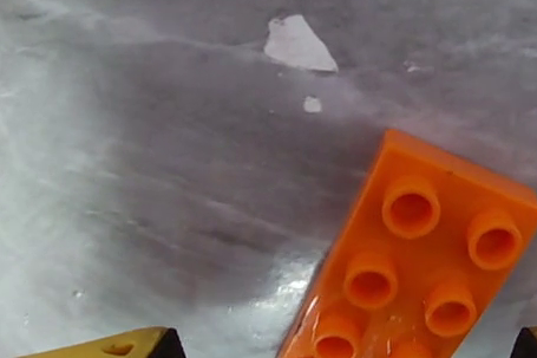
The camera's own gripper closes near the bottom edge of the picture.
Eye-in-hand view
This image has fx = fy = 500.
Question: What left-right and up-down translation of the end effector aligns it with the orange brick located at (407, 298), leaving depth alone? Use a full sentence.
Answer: Getting the TCP in line with the orange brick located at (407, 298) takes 0.9cm to the right and 1.6cm up.

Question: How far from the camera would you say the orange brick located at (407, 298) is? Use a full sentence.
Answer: Along the camera's viewing axis, the orange brick located at (407, 298) is 8.4cm out.

